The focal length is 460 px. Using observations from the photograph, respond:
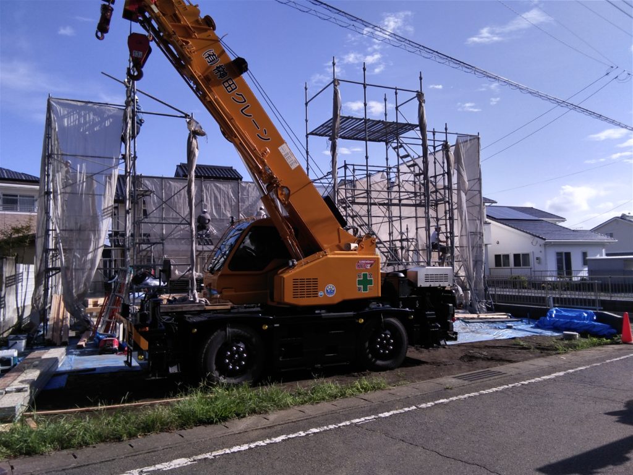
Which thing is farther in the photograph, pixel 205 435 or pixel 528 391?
pixel 528 391

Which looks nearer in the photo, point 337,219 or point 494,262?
point 337,219

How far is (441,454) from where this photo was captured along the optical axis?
4340mm

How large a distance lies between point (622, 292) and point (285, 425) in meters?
12.5

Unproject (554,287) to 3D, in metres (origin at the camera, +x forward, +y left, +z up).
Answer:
(15.06, -7.78, -1.62)

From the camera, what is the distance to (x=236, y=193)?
17.3 meters

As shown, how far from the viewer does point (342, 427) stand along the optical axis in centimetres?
513

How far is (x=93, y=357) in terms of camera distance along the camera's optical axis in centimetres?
933

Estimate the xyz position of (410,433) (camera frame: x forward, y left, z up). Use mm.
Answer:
(4938, -1008, -2093)

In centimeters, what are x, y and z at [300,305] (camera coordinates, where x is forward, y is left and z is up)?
(741, 26, -109)

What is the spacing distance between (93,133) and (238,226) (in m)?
5.66

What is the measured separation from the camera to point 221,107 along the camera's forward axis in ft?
25.1

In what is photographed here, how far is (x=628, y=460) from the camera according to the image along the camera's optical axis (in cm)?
413

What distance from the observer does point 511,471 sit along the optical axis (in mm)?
3926

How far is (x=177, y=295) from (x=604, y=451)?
7.90 meters

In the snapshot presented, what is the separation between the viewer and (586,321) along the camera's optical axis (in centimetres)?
1196

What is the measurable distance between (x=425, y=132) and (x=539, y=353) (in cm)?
836

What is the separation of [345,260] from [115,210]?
33.1 ft

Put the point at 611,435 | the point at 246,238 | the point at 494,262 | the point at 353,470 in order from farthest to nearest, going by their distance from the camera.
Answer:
the point at 494,262
the point at 246,238
the point at 611,435
the point at 353,470

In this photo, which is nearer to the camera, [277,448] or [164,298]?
[277,448]

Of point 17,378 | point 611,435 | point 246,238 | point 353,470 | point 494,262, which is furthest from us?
point 494,262

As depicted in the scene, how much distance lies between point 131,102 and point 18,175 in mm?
15750

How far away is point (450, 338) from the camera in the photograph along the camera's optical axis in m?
9.13
